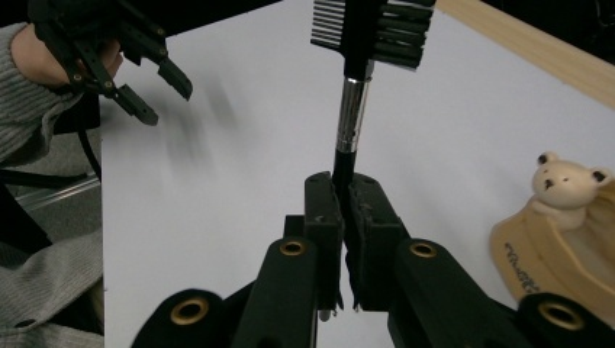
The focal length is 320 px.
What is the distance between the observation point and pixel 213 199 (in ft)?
1.006

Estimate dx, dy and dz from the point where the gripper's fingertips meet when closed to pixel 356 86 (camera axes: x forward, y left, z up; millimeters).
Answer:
(-30, -4, 29)

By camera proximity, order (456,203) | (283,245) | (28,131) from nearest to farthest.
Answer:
1. (283,245)
2. (456,203)
3. (28,131)

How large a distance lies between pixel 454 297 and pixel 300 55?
0.430 meters

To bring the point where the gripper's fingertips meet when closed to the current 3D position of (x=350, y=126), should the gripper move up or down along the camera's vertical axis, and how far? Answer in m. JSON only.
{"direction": "up", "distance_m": 0.020}

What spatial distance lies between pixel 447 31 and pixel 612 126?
0.224 m

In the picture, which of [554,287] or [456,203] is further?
[456,203]

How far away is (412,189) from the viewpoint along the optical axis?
0.285m

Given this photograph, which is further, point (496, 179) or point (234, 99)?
point (234, 99)

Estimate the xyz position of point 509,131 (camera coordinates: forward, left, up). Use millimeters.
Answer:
(311, -202, 42)

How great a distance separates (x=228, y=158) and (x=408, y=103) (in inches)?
8.19

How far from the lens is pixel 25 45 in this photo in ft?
1.003

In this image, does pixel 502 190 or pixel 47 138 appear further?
pixel 47 138

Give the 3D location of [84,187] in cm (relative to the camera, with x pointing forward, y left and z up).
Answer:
(116.3, 82.6, -5.2)

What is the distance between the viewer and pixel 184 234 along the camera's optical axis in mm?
287

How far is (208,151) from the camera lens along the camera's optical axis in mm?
349

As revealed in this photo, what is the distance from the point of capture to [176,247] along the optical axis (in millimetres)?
280

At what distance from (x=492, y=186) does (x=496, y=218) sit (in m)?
0.032

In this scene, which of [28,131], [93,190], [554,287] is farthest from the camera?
[93,190]

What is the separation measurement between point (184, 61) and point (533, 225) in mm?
471

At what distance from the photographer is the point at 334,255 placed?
0.251 feet

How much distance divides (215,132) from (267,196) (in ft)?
0.389

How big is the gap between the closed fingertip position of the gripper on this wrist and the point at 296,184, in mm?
193

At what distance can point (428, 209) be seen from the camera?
0.270m

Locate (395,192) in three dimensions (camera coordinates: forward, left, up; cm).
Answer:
(28.5, -8.0, -1.7)

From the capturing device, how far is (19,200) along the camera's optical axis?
116.5 cm

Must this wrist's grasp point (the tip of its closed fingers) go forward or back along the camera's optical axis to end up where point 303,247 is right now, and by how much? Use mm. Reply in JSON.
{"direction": "back", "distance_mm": 42}
